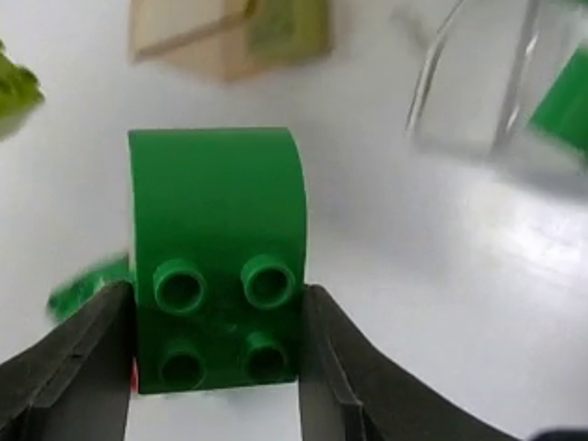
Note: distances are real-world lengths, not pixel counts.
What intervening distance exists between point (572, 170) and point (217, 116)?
7.49 inches

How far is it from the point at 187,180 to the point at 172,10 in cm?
26.3

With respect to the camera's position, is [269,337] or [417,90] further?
[417,90]

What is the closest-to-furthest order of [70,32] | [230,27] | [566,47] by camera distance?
[566,47] → [230,27] → [70,32]

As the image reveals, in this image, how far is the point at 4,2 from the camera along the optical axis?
0.547 meters

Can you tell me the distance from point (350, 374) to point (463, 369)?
0.218 m

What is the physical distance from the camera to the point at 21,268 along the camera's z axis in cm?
48.7

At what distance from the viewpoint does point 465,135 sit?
31.5 centimetres

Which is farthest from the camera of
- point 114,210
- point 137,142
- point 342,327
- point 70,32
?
point 70,32

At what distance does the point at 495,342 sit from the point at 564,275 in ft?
0.123

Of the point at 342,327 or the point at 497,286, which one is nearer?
the point at 342,327

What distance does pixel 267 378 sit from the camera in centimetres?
14.1

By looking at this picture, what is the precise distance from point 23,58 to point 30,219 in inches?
4.84

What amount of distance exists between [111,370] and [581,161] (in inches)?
8.78

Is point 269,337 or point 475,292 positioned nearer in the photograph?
point 269,337

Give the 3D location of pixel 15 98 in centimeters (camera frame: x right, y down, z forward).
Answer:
(-8.4, -3.7, 21.5)

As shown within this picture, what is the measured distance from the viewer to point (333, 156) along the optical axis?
352 millimetres

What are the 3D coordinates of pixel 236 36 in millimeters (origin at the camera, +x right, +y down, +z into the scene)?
(-26, -83, 328)

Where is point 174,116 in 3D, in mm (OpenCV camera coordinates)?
(-69, -60, 419)

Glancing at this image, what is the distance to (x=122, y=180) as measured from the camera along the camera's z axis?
0.438 m

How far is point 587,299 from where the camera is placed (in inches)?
10.95

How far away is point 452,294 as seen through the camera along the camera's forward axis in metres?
0.308

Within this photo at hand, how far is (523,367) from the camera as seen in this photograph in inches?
11.34
